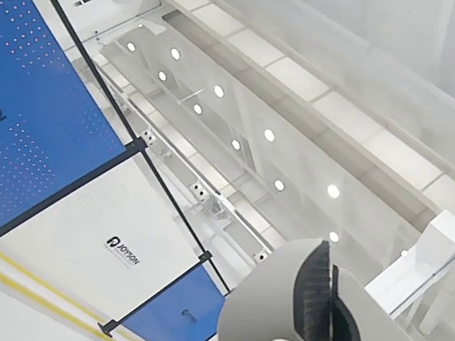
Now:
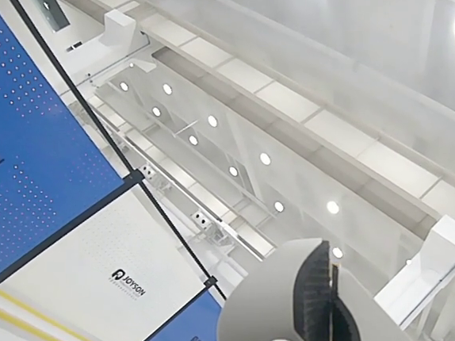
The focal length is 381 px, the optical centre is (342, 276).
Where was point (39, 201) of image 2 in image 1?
[38, 161]
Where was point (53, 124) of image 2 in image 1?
[58, 84]
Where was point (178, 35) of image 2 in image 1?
out of view
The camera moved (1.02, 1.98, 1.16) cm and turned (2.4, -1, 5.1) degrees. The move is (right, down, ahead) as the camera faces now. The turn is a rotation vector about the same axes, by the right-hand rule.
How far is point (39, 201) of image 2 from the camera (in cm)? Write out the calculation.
In image 1: (38, 161)
Lens distortion: too large to triangulate
Depth by eye ≈ 183.6 cm
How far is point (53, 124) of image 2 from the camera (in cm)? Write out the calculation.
In image 1: (58, 84)
Lens distortion: too large to triangulate
Depth by eye ≈ 167.7 cm
